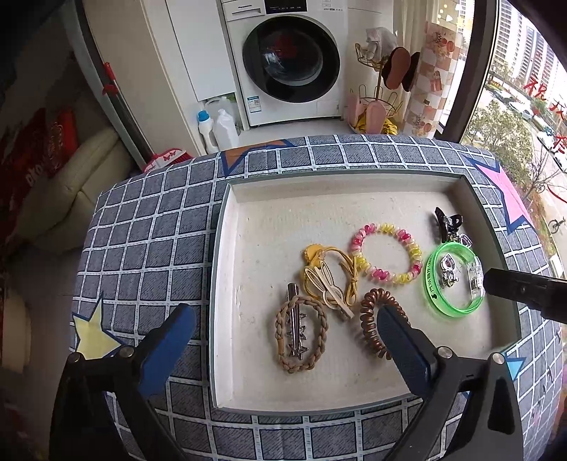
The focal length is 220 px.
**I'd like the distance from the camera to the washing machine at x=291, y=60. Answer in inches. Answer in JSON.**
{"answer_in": 31.3}

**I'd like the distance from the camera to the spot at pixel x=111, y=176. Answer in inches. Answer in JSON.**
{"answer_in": 31.2}

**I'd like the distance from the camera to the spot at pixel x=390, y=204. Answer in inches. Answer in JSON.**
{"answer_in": 8.8}

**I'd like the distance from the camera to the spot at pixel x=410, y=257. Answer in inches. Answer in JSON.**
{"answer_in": 7.5}

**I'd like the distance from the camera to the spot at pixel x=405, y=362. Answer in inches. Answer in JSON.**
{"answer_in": 2.8}

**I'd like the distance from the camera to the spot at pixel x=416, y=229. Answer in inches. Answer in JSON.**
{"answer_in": 8.1}

